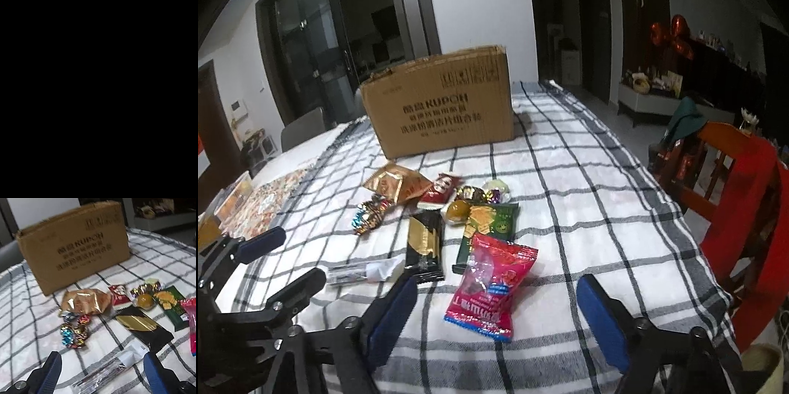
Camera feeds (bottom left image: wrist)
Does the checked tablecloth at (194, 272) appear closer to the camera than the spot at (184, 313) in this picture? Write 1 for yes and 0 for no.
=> 0
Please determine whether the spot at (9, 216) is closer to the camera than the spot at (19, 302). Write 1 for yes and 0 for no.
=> 0
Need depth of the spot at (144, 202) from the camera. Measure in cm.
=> Its depth is about 228.4 cm.
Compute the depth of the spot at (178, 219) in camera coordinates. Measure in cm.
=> Around 226.1 cm.
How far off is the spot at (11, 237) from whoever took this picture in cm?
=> 128.1 cm.
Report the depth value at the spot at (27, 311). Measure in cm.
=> The camera is 33.5 cm from the spot at (27, 311).
